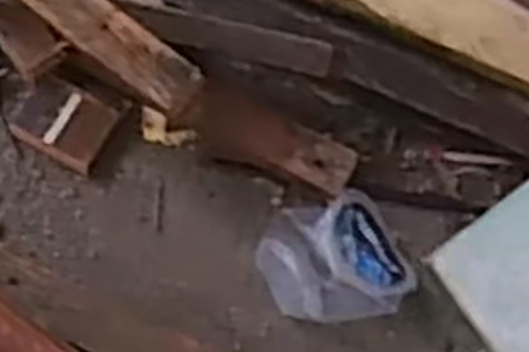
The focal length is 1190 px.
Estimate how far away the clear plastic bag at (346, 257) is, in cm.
73.0
